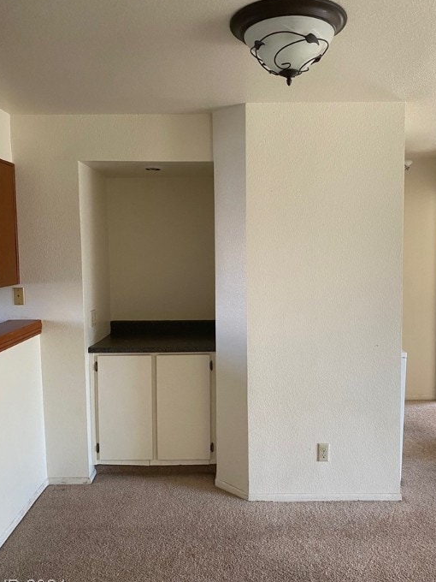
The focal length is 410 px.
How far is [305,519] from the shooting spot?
7.59ft

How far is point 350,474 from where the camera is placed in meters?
2.47

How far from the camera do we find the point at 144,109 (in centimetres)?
240

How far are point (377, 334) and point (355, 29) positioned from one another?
61.8 inches

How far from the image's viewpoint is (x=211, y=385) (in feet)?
9.00

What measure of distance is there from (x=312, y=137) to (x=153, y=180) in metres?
1.36

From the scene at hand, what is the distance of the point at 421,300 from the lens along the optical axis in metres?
4.00

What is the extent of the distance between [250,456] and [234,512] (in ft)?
1.00

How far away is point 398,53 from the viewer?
167 centimetres

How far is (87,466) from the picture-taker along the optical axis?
8.93 ft

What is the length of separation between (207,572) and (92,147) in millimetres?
2363

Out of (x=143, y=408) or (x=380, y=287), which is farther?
(x=143, y=408)

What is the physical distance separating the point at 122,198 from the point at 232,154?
3.87 feet

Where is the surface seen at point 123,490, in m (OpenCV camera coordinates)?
(-0.59, 1.24, 2.64)

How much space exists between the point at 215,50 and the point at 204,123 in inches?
34.5

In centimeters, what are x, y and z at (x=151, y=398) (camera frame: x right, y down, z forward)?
(-44, 71, 278)

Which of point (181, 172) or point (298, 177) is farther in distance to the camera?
point (181, 172)

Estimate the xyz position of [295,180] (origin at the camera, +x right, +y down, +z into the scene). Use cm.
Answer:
(44, -63, 232)

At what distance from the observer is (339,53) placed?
1.68 m

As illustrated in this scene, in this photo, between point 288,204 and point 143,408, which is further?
point 143,408

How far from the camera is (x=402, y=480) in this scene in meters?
2.67
